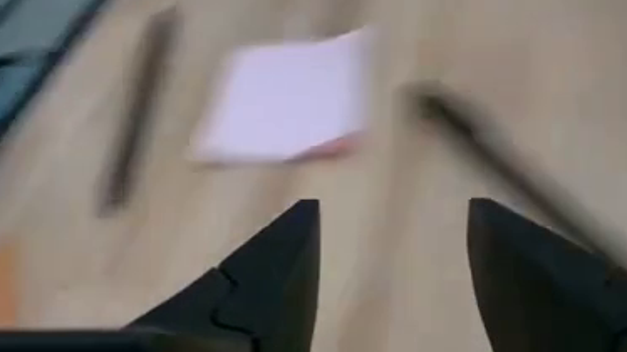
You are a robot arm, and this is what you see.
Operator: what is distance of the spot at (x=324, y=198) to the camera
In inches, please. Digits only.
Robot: 9.3
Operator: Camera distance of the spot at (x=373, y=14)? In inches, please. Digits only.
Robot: 11.5
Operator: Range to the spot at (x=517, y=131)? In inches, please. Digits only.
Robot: 8.9
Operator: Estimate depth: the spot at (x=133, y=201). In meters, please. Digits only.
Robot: 0.266
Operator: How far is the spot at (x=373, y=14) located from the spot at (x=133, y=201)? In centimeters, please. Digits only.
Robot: 15.8
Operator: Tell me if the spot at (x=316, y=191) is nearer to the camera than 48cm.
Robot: yes
